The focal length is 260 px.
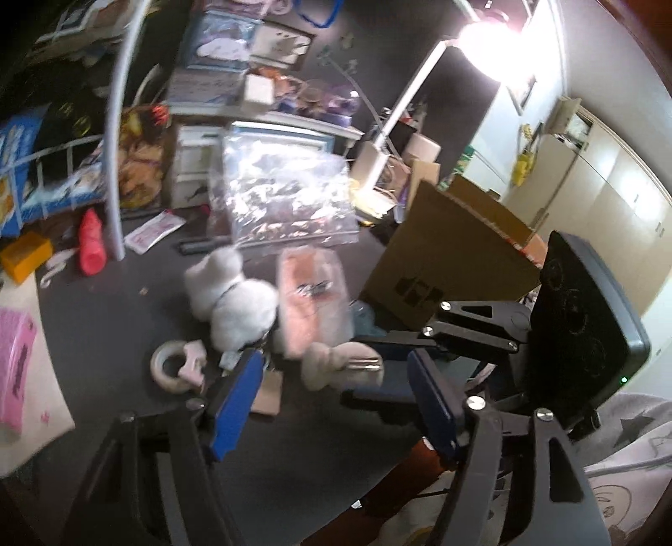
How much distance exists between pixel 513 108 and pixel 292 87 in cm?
155.5

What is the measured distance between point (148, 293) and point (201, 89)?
252 mm

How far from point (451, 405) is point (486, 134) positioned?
1322 millimetres

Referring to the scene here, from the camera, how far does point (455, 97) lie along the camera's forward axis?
53.8cm

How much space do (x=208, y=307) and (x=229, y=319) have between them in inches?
1.04

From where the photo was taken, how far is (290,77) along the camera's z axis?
38.6cm

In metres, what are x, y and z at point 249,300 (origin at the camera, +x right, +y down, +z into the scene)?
(-0.068, 0.013, 0.196)

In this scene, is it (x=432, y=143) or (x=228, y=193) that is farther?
(x=432, y=143)

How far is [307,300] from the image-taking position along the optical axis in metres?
0.237

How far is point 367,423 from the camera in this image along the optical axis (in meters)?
0.203

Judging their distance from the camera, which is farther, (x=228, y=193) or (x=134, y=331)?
(x=228, y=193)

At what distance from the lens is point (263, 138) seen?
0.308 metres

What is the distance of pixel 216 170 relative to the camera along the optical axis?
27.9 cm

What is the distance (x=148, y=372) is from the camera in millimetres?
160

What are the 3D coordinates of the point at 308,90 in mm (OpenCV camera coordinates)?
(-52, -372, 390)

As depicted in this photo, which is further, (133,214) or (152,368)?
(133,214)

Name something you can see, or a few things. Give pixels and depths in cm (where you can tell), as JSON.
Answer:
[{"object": "large clear plastic bag", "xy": [286, 198]}, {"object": "cardboard box", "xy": [454, 256], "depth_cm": 23.9}, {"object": "tape roll", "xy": [172, 370], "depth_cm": 17.0}, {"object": "desk", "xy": [126, 319], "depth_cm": 17.9}, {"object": "pink tissue pack", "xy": [17, 370]}, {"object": "brown card tag", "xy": [269, 393], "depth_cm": 19.0}]

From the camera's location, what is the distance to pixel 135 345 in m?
0.168
